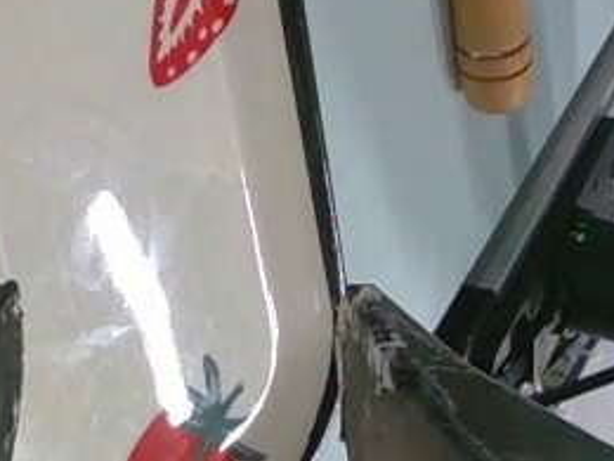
[request] At what distance from the camera does the spot at pixel (x=577, y=57) appear? Give it in inches.
[reply] 21.6 inches.
[request] Check which of the spot at pixel (x=416, y=258) and the spot at pixel (x=38, y=147) is farther from the camera.
[reply] The spot at pixel (x=416, y=258).
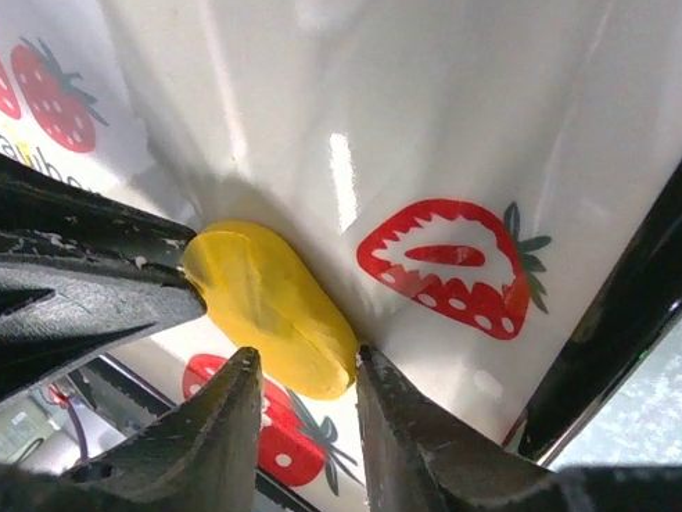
[request] At what distance from the camera does the spot at pixel (x=111, y=236) appear? Give it in inches.
[reply] 6.0 inches.
[request] Check which of the spot at pixel (x=279, y=469) and the spot at pixel (x=656, y=411) is farther from the camera.
[reply] The spot at pixel (x=279, y=469).
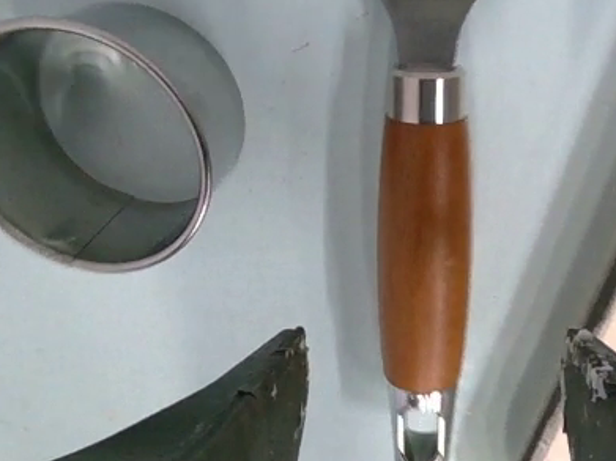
[request] At what distance from the camera does the spot at pixel (x=322, y=441) appear? Give it in inches.
[reply] 9.5 inches.
[request] Check which of the spot at pixel (x=218, y=397) and the spot at pixel (x=216, y=202) is farther from the camera.
[reply] The spot at pixel (x=216, y=202).
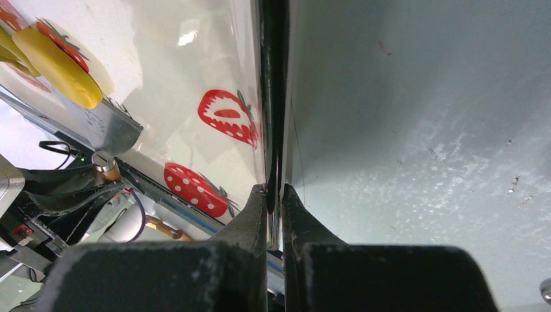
[request] At what distance from the camera does the spot at pixel (x=216, y=161) appear? Give it in inches.
[reply] 6.5 inches.
[request] Check which of the spot at pixel (x=485, y=277) and the spot at pixel (x=396, y=129) is farther from the camera.
[reply] The spot at pixel (x=485, y=277).
